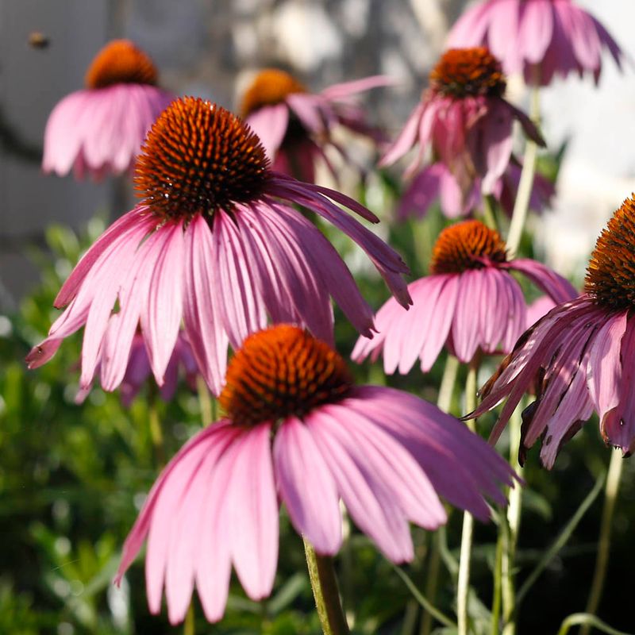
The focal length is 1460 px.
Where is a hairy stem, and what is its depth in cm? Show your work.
Pixel: (525, 181)
Edge pixels: (512, 255), (537, 87)
Apparent size = √((537 - 512)² + (255 - 87)²) = 170 px
Real size ≈ 5.9 cm
Depth = focal length · real size / apparent size = 1460 · 5.9 / 170 = 50.7 cm
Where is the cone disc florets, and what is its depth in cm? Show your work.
Pixel: (199, 160)
Edge pixels: (136, 171), (263, 151)
Apparent size = √((263 - 136)² + (171 - 151)²) = 129 px
Real size ≈ 3.5 cm
Depth = focal length · real size / apparent size = 1460 · 3.5 / 129 = 39.6 cm
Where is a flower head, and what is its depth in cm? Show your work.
Pixel: (302, 471)
Edge pixels: (128, 537), (455, 420)
Apparent size = √((455 - 128)² + (537 - 420)²) = 347 px
Real size ≈ 7.3 cm
Depth = focal length · real size / apparent size = 1460 · 7.3 / 347 = 30.7 cm
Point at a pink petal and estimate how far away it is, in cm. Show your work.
Pixel: (202, 305)
Edge pixels: (194, 216), (215, 394)
Apparent size = √((215 - 194)² + (394 - 216)²) = 179 px
Real size ≈ 4.3 cm
Depth = focal length · real size / apparent size = 1460 · 4.3 / 179 = 35.1 cm
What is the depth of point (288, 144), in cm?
69.2
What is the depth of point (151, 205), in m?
0.387
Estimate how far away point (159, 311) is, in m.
0.349
